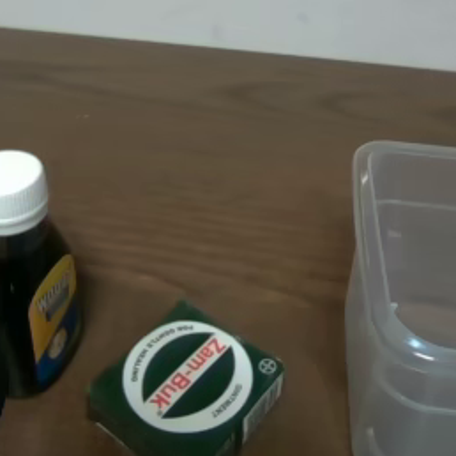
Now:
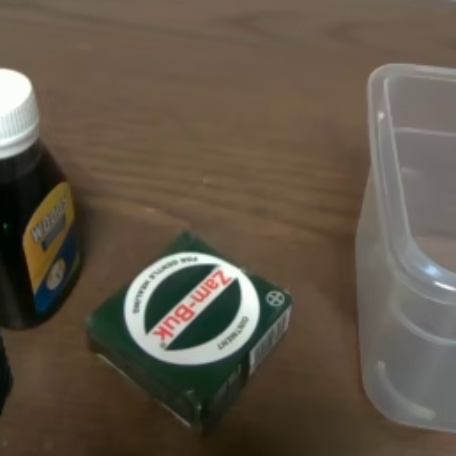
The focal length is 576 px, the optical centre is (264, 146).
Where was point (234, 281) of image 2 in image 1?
[228, 349]
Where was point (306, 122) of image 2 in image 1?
[298, 191]
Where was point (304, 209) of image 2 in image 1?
[297, 277]
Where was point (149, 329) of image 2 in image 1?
[146, 397]
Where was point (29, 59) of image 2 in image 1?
[35, 131]
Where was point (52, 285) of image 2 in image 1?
[53, 354]
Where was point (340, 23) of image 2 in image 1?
[331, 94]
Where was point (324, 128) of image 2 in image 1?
[315, 196]
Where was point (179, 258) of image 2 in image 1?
[175, 327]
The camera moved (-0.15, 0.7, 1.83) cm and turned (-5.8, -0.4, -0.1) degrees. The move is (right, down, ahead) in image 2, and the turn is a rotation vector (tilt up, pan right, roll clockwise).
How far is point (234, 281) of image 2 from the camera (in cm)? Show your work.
Match in image 1: (228, 349)
Lens distortion: small
Corrected for the turn = (228, 349) rotated by (5.8, 0.4, 0.1) degrees = (233, 285)
Parallax in y = 285 - 281 = 4 px, too small to triangulate
Depth by eye ≈ 25.1 cm
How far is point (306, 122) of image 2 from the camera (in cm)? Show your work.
Match in image 1: (298, 191)
Lens distortion: small
Corrected for the turn = (298, 191) rotated by (5.8, 0.4, 0.1) degrees = (302, 133)
Parallax in y = 133 - 122 = 11 px
Pixels from centre = 133 - 146 = -13 px
Depth = (focal length · move down - pixels from centre · move ahead) / parallax = (576 · 0.7 - (-13) · 1.83) / 11 = (403.2 - (-23.79)) / 11 = 426.99 / 11 = 38.8 cm
